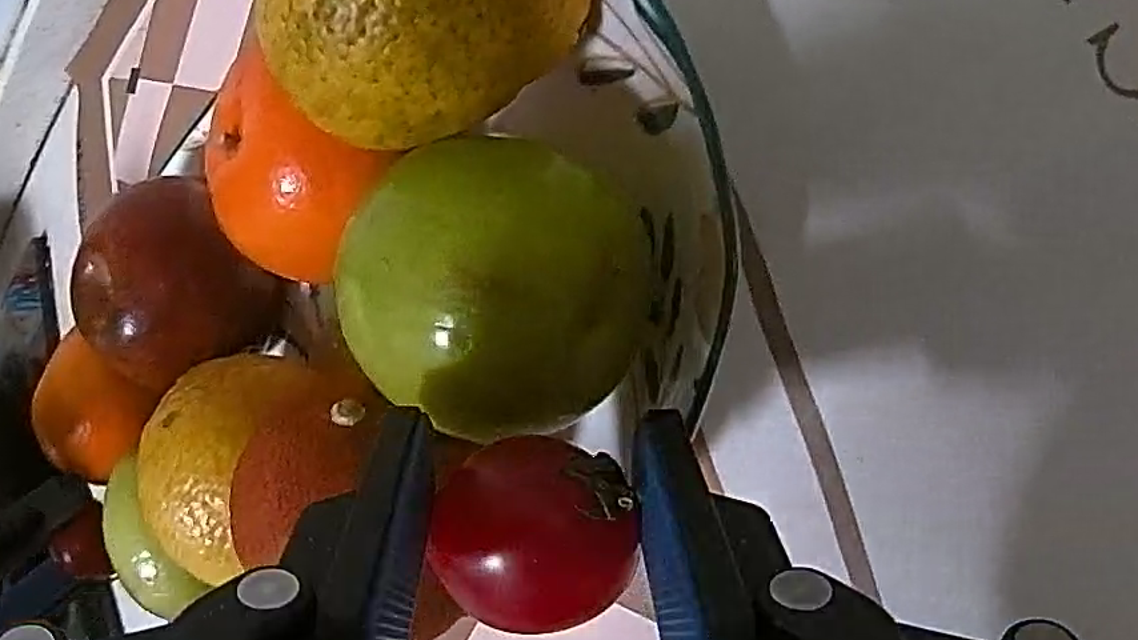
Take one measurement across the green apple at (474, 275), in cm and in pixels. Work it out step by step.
True size ≈ 5.2 cm
Edge pixels: (358, 207), (630, 367)
Size in the image = √((630 − 358)² + (367 − 207)²) = 316 px
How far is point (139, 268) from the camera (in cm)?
20.6
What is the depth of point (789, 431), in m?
0.144
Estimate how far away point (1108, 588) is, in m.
0.102
